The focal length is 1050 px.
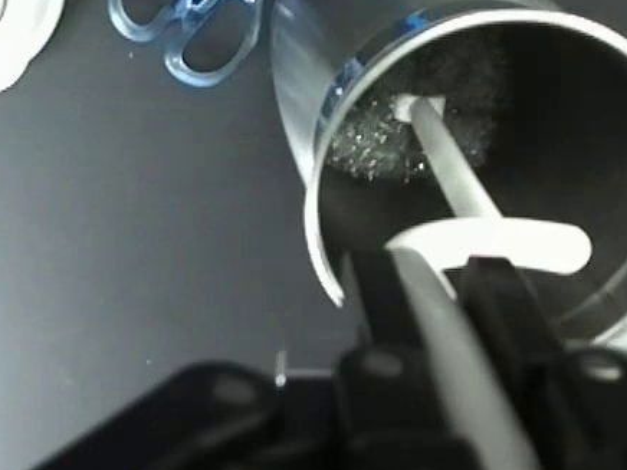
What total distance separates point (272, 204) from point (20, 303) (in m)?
0.127

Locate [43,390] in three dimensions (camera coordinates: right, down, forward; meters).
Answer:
(-0.130, 0.075, 0.502)

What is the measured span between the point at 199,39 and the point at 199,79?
1.7cm

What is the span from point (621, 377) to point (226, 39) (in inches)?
13.34

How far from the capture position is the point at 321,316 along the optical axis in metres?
0.495

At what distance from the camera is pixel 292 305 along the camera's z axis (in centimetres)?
49.3

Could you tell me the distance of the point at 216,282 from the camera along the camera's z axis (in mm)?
487

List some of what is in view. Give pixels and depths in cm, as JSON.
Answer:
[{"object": "black table", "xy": [125, 246], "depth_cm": 47.8}]

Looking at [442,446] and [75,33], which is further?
[75,33]

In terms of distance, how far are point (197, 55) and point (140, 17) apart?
2.9 cm

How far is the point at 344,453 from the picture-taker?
11.4 centimetres

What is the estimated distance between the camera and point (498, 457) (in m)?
0.128

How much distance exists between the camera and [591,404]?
12.3cm

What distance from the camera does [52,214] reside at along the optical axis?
0.471 metres

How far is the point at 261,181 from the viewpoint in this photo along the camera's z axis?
470 millimetres

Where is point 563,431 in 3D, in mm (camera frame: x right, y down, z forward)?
(28, 23, 124)
